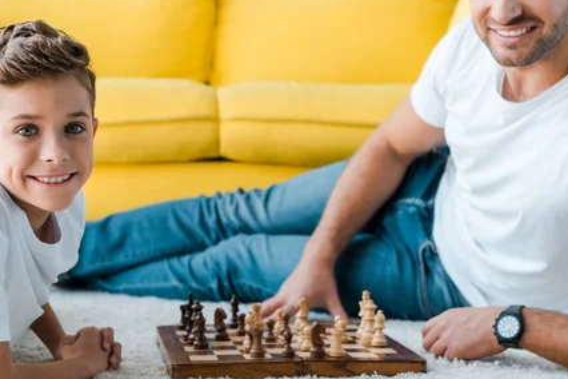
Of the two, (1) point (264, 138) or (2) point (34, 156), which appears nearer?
(2) point (34, 156)

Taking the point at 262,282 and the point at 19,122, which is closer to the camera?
the point at 19,122

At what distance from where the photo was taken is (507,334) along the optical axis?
1.62m

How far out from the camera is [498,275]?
183 cm

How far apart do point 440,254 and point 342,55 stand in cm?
135

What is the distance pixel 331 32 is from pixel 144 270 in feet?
4.25

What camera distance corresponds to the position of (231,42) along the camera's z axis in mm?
3442

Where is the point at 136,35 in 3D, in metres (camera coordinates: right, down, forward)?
(-0.54, -0.57, 3.34)

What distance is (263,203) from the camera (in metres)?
2.39

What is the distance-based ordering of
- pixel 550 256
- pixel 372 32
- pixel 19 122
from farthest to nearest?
1. pixel 372 32
2. pixel 550 256
3. pixel 19 122

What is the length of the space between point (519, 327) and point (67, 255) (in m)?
0.81

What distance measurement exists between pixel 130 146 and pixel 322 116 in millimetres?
570

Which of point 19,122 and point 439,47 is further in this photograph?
point 439,47

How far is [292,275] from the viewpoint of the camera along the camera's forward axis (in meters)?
2.11

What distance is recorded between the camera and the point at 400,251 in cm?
212

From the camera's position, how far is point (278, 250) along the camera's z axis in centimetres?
227

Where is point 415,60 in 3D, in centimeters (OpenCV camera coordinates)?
(46, -45, 318)

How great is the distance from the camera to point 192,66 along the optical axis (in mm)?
3422

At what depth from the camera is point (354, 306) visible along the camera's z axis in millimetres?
2175

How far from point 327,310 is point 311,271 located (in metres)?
0.10

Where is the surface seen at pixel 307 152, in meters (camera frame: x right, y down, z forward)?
(0.07, -0.11, 2.68)

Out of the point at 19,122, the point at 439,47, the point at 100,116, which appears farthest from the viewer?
the point at 100,116

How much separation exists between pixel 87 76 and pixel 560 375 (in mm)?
971
